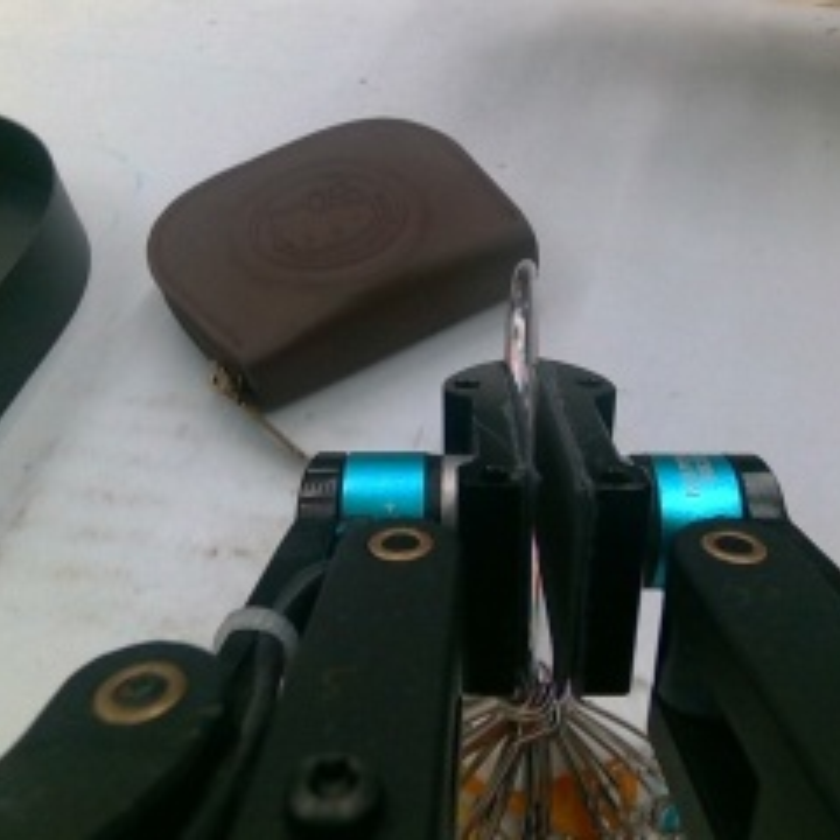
The real-world width of the pouch is close to 10.4 cm.
Looking through the camera, the pouch is about 22.1 cm away.
